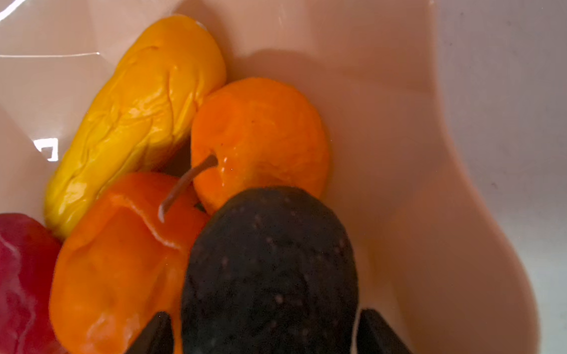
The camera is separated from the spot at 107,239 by 4.8 inches.
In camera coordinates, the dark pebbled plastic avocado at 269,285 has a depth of 3.3 inches.
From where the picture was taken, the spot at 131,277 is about 4.7 inches away.
